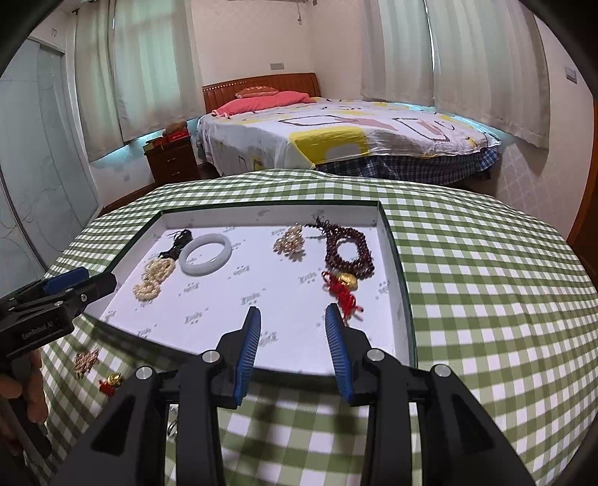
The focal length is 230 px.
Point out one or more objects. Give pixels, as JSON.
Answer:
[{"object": "red-brown bead bracelet", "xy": [350, 252]}]

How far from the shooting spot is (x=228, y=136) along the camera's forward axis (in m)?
0.938

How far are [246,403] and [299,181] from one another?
34.7 centimetres

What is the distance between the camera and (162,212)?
327 millimetres

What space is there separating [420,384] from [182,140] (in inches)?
88.85

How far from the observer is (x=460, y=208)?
0.298 m

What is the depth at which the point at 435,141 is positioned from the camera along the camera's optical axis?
2.218ft

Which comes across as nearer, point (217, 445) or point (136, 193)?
point (217, 445)

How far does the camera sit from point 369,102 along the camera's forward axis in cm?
152.7

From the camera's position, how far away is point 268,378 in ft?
0.461

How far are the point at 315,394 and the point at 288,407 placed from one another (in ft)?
0.069

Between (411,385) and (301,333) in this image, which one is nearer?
(411,385)

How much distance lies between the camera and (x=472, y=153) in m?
0.776

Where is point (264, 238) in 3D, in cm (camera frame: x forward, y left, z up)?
(28.5, 3.4, 2.3)

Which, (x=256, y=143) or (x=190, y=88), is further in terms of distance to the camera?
(x=190, y=88)

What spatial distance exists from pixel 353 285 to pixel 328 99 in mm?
2587

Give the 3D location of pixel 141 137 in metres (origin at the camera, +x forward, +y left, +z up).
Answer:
(1.757, 1.545, 1.235)

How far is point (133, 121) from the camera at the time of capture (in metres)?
1.555
